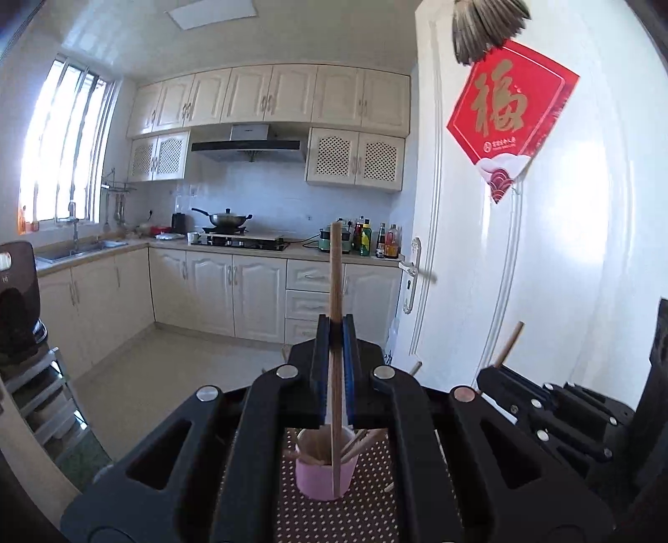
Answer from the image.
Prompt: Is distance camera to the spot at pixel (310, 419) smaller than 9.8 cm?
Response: Yes.

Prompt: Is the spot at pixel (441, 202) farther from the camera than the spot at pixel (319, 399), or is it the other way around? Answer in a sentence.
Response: It would be the spot at pixel (441, 202).

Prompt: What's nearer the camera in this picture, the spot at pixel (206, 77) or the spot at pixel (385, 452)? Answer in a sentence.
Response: The spot at pixel (385, 452) is closer.

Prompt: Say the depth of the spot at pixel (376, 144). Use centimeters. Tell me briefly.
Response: 183 cm, roughly.

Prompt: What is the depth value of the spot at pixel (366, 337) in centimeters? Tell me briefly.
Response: Around 182 cm.

